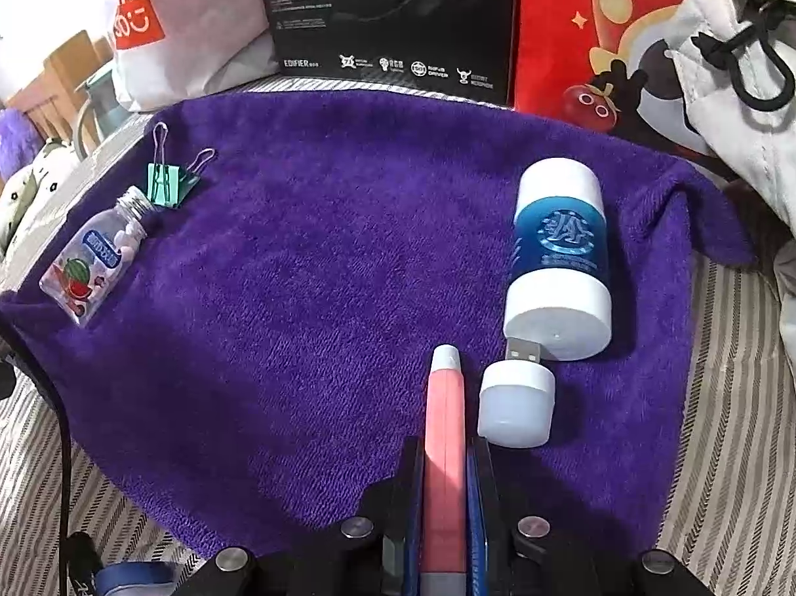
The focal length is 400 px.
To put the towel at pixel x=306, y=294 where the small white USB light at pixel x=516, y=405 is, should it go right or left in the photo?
Right
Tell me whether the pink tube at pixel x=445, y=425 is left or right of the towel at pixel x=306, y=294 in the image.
Right
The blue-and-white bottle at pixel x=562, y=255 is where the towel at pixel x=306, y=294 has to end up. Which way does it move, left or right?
Right
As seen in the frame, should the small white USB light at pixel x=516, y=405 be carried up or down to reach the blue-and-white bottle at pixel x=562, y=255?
Up
